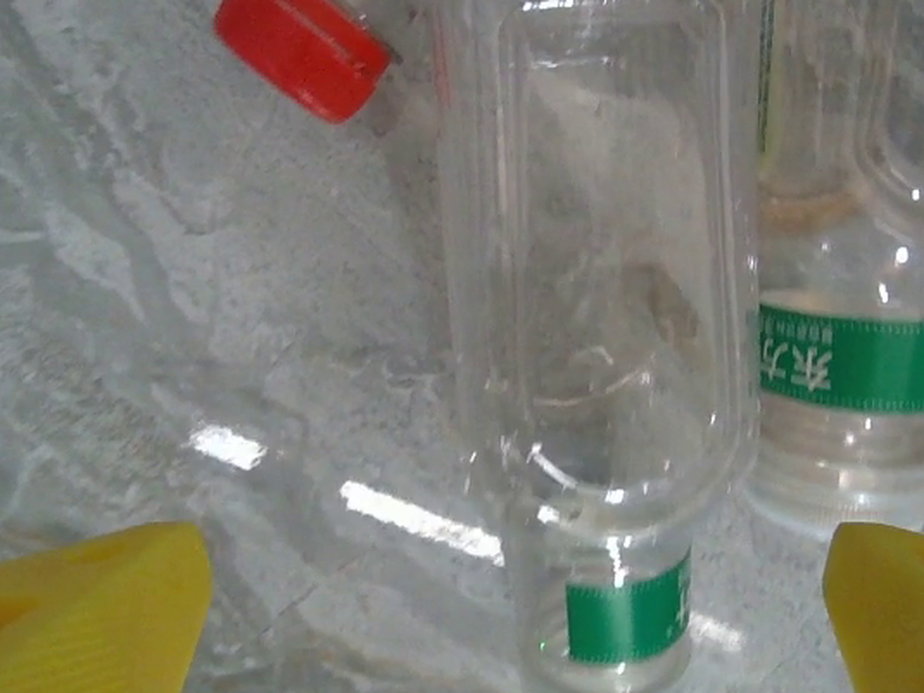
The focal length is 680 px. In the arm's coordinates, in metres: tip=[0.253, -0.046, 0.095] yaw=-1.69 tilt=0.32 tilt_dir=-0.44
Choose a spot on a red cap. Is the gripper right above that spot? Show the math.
Red cap: at (284, 26)
Where the gripper would land: (482, 402)
Error right in the picture ~ -0.035 m
Error up in the picture ~ 0.078 m
Picture right, in the arm's axes = (cos(yaw), sin(yaw)) = (cos(-1.69), sin(-1.69)) = (-0.119, -0.993)
Picture up, in the arm's axes = (-sin(yaw), cos(yaw)) = (0.993, -0.119)
Move = error right * picture right + error up * picture up = -0.035 * (-0.119, -0.993) + 0.078 * (0.993, -0.119) = (0.082, 0.025) m
New position = tip + move = (0.253, -0.046) + (0.082, 0.025) = (0.335, -0.021) m
Length of the move = sqrt(0.082**2 + 0.025**2) = 0.086 m
Lined up (within 0.02 m)? 0.086 >= 0.02, so no
